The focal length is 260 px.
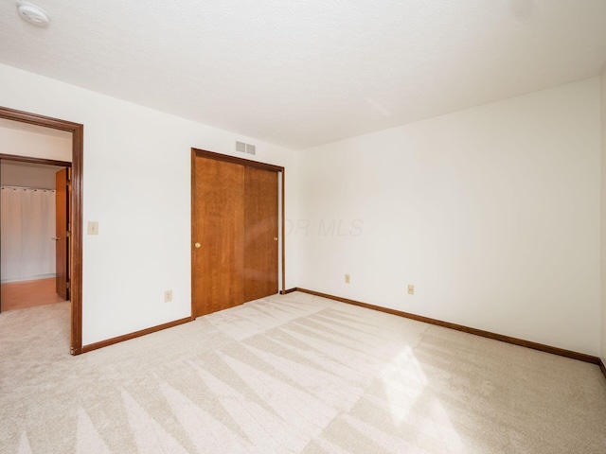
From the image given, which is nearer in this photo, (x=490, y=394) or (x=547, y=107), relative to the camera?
(x=490, y=394)

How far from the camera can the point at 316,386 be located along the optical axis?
1922 mm

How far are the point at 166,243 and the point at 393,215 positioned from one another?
2827mm

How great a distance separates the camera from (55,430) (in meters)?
1.50

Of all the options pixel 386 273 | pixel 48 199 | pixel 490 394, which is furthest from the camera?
pixel 48 199

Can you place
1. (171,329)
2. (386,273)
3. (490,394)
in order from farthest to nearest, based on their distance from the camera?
(386,273), (171,329), (490,394)

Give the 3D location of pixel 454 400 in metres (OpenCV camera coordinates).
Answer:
(1.03, 1.19, 1.77)

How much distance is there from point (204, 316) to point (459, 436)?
2861mm

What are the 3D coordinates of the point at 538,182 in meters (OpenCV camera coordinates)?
(2.25, -0.43, 2.48)

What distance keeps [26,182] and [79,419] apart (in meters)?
6.16

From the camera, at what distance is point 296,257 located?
15.1 ft

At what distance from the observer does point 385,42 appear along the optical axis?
1.78m

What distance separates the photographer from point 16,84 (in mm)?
2119

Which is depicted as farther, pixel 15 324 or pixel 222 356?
pixel 15 324

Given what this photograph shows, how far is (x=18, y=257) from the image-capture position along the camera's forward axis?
5.42m

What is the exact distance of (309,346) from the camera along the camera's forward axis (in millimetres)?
2514

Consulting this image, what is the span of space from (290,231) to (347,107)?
7.59 feet

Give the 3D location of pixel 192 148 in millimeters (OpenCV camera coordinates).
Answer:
(-1355, -960, 3184)

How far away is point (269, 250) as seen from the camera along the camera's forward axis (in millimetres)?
4277

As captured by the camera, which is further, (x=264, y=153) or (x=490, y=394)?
(x=264, y=153)

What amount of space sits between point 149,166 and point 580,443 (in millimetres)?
3962

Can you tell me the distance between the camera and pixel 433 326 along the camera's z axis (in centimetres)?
302

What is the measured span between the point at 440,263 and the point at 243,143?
10.0 ft
